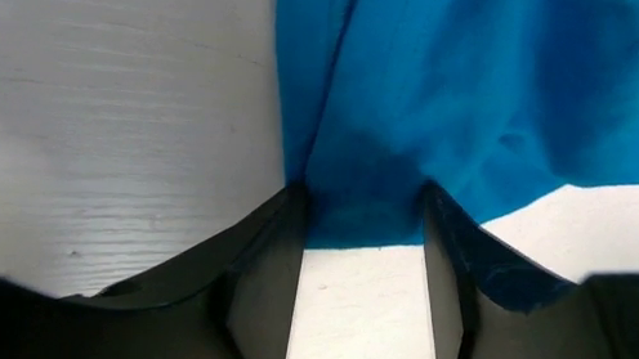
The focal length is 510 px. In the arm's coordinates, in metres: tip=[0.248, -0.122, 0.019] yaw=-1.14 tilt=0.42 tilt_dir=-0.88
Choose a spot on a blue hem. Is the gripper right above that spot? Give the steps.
Blue hem: at (519, 18)
Where the gripper would land: (362, 195)
Error right in the picture ≈ 0.039 m
Error up in the picture ≈ 0.052 m
Picture right, in the arm's axes = (cos(yaw), sin(yaw)) = (cos(-1.14), sin(-1.14)) = (0.418, -0.909)
Picture up, in the arm's axes = (-sin(yaw), cos(yaw)) = (0.909, 0.418)
Move = error right · picture right + error up · picture up = 0.039 · (0.418, -0.909) + 0.052 · (0.909, 0.418) = (0.064, -0.014) m
Target = tip + move = (0.248, -0.122) + (0.064, -0.014) = (0.312, -0.136) m
Length of the move = √(0.064² + (-0.014)²) = 0.066 m
Lined up (within 0.02 m)? 0.066 ≥ 0.02, so no
